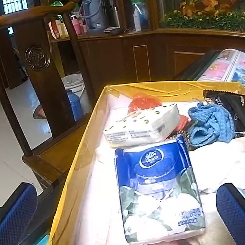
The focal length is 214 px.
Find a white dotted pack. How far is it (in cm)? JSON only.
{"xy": [142, 127], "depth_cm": 20.1}
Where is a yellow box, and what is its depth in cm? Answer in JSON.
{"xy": [72, 176], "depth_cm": 18.9}
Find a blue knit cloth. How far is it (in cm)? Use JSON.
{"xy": [211, 122], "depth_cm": 22.3}
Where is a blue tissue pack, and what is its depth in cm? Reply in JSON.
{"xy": [159, 190], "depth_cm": 14.0}
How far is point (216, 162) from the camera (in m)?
0.196
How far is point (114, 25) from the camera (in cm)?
159.5
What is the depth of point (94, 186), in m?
0.224
